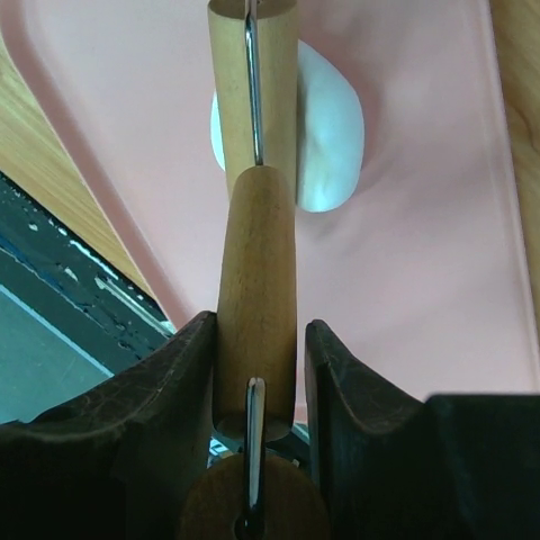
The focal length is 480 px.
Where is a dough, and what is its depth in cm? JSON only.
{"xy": [330, 124], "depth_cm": 18.7}
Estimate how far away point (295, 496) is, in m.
0.097
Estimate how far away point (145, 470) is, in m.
0.077
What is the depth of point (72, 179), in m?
0.302
